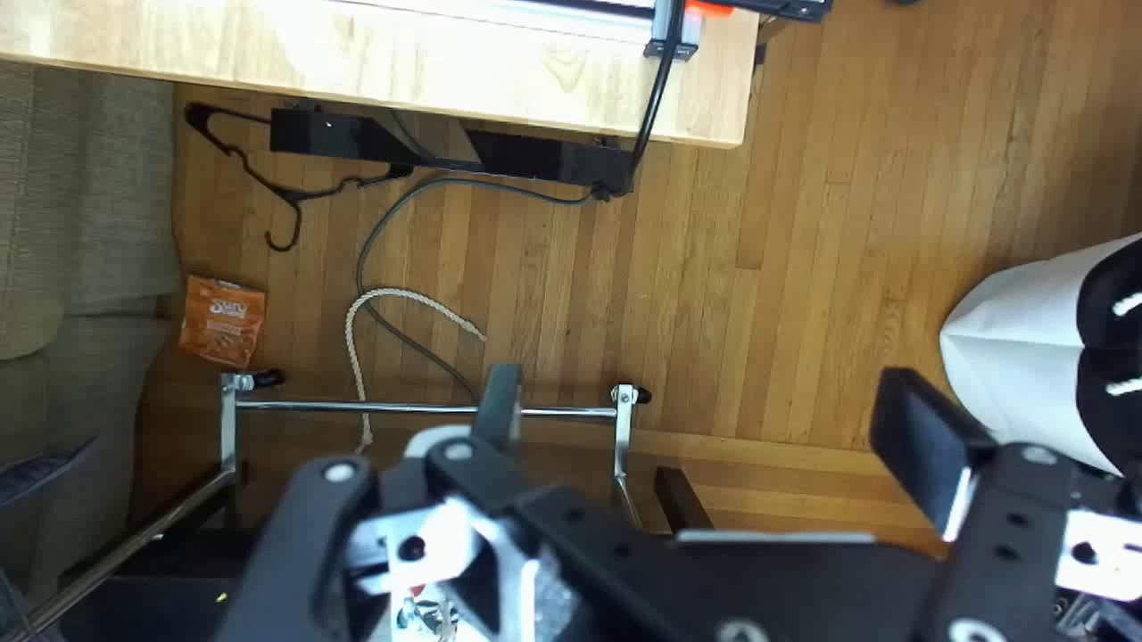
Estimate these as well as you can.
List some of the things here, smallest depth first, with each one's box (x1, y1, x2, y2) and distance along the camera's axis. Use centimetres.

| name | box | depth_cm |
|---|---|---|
| beige fabric couch | [0, 62, 180, 602] | 96.0 |
| white and black basket | [940, 234, 1142, 476] | 108.4 |
| metal rack | [0, 374, 650, 642] | 113.8 |
| orange snack bag | [179, 276, 266, 368] | 121.6 |

